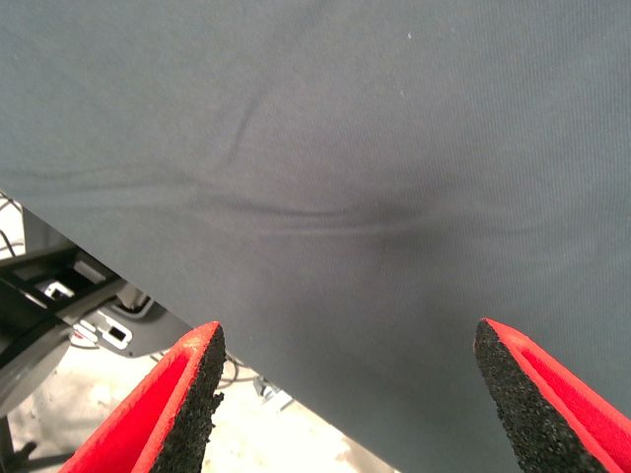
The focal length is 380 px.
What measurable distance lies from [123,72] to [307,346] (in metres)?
0.14

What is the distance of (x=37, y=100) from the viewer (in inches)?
6.03

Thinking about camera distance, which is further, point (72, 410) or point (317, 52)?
point (72, 410)

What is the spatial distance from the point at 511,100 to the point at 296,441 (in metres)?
1.49

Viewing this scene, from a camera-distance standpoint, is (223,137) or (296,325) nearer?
(223,137)

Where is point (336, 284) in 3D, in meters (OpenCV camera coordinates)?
(0.009, 0.018, 0.170)

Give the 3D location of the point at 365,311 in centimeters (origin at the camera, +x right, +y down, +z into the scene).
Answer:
(2.2, 3.1, 17.3)

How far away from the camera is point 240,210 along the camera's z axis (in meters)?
0.16

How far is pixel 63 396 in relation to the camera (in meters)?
1.47

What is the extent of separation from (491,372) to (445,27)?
116 mm

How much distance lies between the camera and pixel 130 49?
0.14 metres

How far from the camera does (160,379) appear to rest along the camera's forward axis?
0.245 feet

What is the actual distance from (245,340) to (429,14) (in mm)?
157

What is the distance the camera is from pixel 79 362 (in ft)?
4.60

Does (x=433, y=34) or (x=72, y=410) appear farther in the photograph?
(x=72, y=410)

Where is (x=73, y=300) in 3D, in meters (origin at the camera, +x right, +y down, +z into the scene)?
(-0.339, 0.078, 0.523)

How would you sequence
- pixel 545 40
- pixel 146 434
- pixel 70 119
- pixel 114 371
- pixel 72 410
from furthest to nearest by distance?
pixel 72 410 → pixel 114 371 → pixel 70 119 → pixel 545 40 → pixel 146 434

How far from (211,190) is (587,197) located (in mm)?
151

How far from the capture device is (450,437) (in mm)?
192

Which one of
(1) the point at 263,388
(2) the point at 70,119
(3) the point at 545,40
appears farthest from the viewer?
(1) the point at 263,388

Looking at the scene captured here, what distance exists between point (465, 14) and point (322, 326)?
0.14 metres

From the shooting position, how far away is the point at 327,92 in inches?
5.67

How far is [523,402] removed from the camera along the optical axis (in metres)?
0.08
